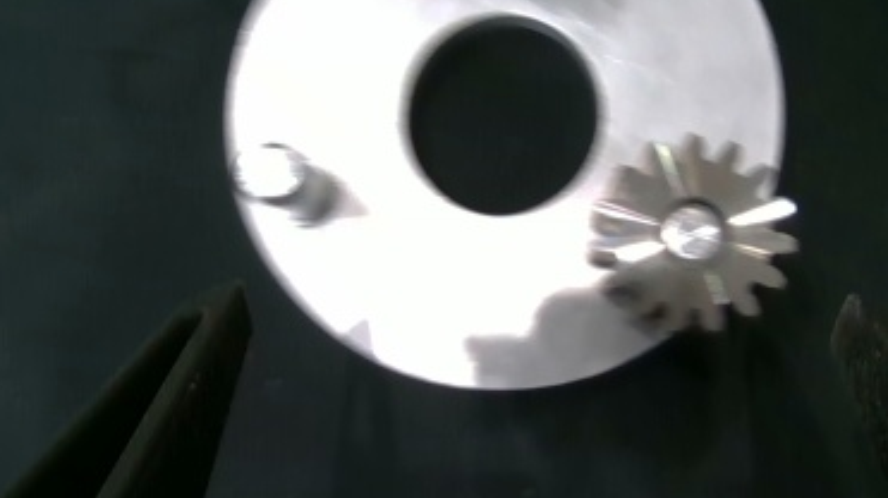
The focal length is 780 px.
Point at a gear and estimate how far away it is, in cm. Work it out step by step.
Position in the image: (688, 243)
Opposite edges: (692, 137), (692, 326)
Apparent span = 326 - 137 = 189 px
Actual span ≈ 4.1 cm
Distance = focal length × actual span / apparent span = 780 × 4.1 / 189 = 16.9 cm
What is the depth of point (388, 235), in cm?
19.8
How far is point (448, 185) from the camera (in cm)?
20.3
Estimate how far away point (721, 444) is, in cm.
20.0
